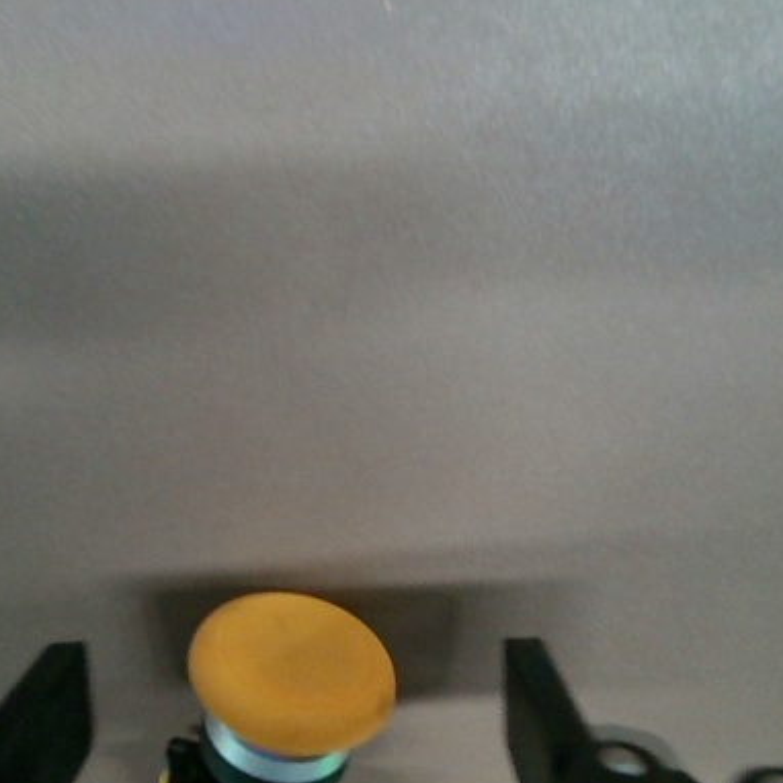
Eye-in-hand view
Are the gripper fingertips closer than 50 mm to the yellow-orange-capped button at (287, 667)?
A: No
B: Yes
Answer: B
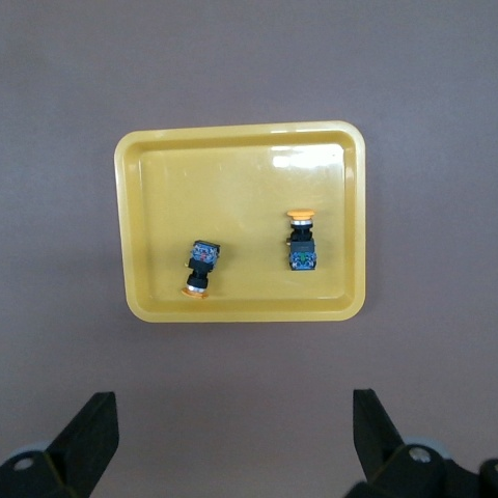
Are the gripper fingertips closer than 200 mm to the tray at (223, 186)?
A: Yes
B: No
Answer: B
